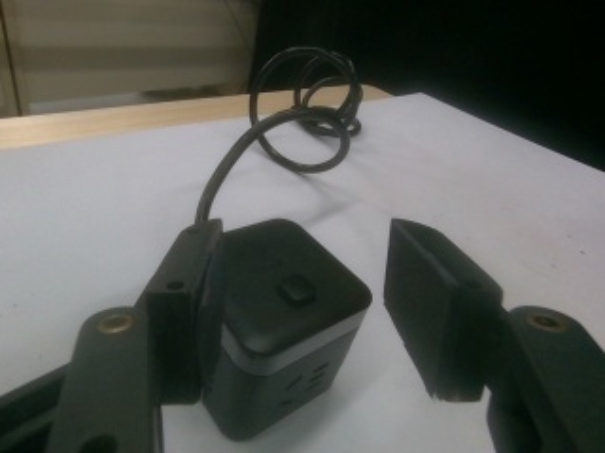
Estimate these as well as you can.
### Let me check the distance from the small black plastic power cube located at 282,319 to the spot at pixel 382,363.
Around 3.6 in.

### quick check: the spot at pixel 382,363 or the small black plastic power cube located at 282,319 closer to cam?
The small black plastic power cube located at 282,319.

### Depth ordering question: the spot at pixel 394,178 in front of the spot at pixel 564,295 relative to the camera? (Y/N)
N.

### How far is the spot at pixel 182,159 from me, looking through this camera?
Around 12.5 in.

